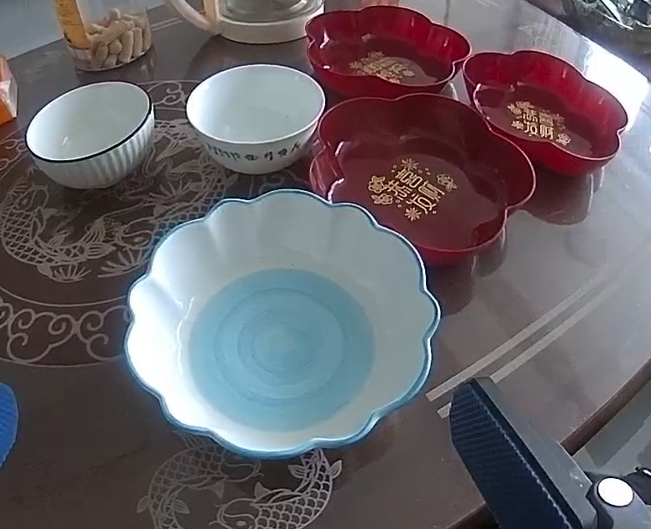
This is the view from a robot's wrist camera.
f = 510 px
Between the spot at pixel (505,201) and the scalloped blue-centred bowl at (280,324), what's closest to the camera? The scalloped blue-centred bowl at (280,324).
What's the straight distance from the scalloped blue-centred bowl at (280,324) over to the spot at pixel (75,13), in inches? 16.2 inches.
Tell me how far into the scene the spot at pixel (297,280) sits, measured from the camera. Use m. 0.342 meters.
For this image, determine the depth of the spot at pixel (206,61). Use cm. 53.8 centimeters.
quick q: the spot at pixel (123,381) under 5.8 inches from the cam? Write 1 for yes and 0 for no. 0
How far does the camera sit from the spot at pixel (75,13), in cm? 46.0 centimeters.
